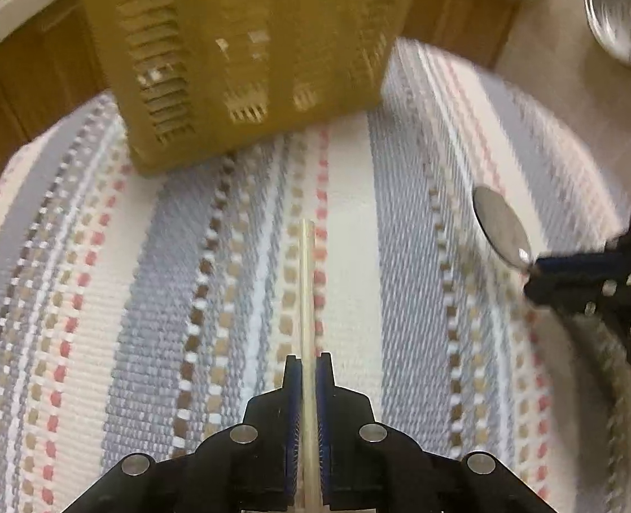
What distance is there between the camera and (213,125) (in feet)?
0.586

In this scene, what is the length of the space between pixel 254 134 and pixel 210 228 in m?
0.067

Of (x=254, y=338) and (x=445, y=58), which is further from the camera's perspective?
(x=445, y=58)

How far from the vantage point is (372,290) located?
0.547 feet

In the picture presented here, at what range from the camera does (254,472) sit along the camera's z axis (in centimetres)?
6.6

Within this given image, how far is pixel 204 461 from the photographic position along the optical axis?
6.4cm

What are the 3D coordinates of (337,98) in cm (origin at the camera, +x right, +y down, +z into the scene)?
(1.5, -10.3, 21.0)

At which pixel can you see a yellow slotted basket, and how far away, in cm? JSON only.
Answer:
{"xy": [249, 38], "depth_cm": 14.1}

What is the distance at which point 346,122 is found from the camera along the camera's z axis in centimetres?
22.5

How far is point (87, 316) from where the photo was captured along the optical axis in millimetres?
144

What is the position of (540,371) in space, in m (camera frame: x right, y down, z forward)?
(0.124, 0.060, 0.154)

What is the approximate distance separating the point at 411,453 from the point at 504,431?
0.107m

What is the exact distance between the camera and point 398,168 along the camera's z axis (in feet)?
0.686

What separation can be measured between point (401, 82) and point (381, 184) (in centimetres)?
12.6

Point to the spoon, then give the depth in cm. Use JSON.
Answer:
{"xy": [503, 232], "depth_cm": 15.5}

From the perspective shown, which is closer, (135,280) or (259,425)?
(259,425)

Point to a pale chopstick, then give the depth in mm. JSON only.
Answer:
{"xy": [307, 292], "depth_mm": 159}

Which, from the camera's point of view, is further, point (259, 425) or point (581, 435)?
point (581, 435)

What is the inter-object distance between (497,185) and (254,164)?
0.536ft

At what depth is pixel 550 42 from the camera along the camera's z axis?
0.586 m
